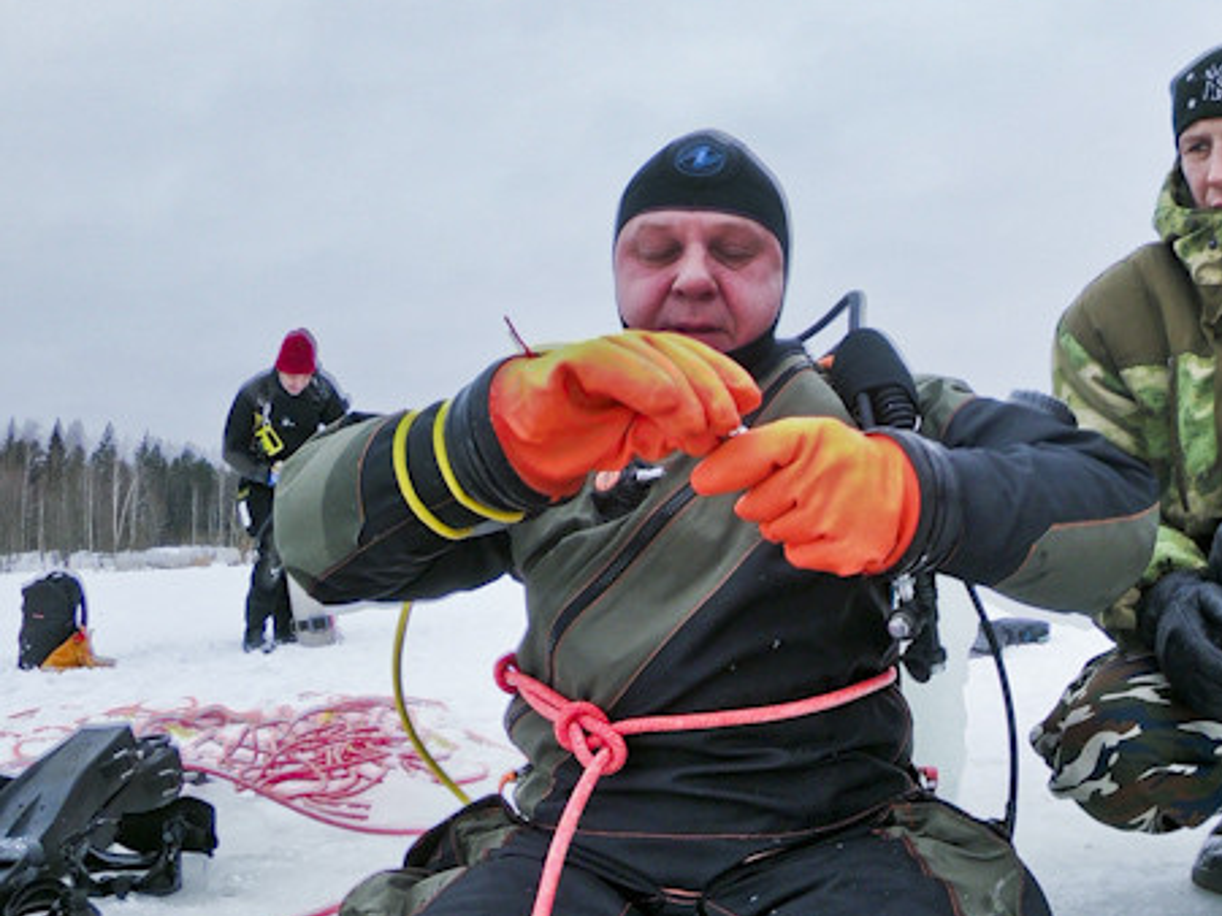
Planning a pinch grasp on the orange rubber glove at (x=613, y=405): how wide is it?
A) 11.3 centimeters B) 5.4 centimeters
A
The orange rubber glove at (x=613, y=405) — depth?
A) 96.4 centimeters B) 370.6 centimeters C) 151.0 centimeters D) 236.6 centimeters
C
